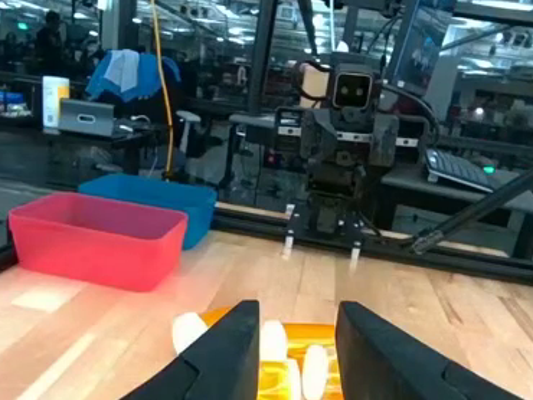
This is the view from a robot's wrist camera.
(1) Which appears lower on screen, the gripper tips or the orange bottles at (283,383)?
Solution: the orange bottles at (283,383)
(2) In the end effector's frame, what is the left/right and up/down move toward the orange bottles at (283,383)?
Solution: right 0.3 in, down 6.7 in
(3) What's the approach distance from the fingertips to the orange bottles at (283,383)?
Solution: about 8.1 in
